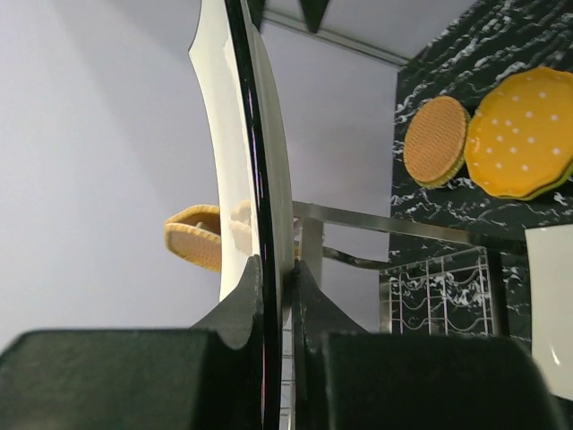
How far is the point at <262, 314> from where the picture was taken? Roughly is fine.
The camera's distance to the point at <262, 314> comes out to 8 centimetres.
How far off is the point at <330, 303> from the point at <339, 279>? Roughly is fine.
The direct distance between the point at <339, 279> and the point at <330, 303> works out to 74 centimetres.
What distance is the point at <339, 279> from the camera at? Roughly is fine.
Looking through the camera, the point at <339, 279> is about 82 centimetres away.
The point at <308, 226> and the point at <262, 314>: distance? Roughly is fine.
Measured point to point, the point at <308, 226> and the point at <262, 314> are 35 centimetres apart.
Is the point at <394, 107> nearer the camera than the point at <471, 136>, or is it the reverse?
Comparing how far the point at <394, 107> and the point at <471, 136> are from the camera, the nearer is the point at <471, 136>.
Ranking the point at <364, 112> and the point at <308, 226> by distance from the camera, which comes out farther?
Of the point at <364, 112> and the point at <308, 226>, the one farther from the camera is the point at <364, 112>.
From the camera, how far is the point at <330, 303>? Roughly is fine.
The range from the camera to the point at <330, 303> is 9 centimetres.
